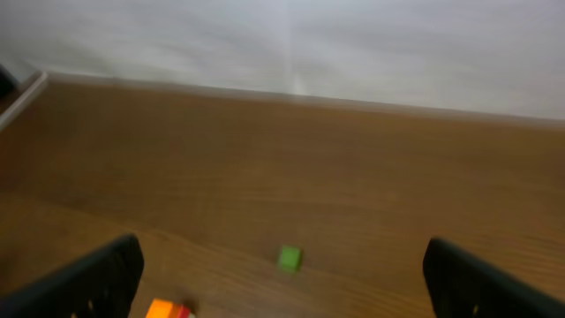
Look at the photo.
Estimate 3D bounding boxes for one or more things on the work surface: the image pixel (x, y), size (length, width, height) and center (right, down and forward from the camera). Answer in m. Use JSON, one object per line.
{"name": "green cube", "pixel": [290, 257], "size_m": [0.030, 0.025, 0.026], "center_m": [0.010, 0.147, 0.422]}

